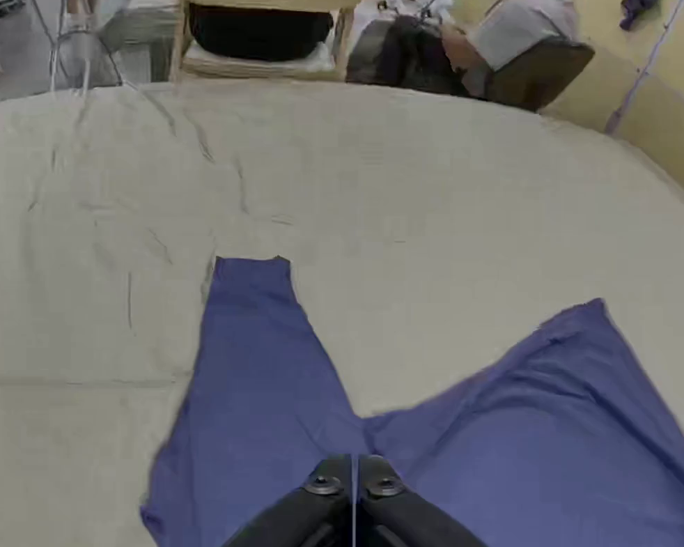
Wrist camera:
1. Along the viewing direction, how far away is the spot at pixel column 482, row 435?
It's 33.2 cm away.
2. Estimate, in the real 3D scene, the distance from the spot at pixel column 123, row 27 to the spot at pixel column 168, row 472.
They're about 177.3 cm apart.
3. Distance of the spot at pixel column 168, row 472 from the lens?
26.6 cm or so.
